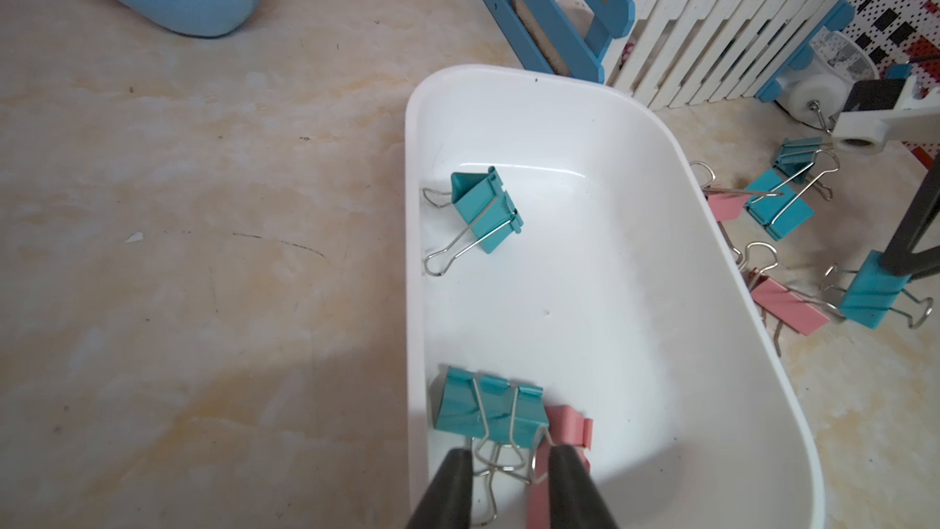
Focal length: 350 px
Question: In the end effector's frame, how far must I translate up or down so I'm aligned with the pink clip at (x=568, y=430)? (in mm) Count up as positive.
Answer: -51

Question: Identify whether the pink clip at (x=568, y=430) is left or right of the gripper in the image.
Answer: right

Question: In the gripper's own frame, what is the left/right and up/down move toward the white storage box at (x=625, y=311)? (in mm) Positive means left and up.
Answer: -79, -38

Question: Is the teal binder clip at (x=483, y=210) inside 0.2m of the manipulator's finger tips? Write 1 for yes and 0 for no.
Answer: 1

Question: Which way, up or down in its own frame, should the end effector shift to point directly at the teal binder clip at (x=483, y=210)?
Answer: up

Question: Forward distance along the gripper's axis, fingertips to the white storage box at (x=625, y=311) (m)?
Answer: 0.128

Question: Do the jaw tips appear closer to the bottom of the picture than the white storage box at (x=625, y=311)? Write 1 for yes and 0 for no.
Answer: 1

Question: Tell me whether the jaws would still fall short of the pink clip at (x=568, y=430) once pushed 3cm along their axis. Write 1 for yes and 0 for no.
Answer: 1

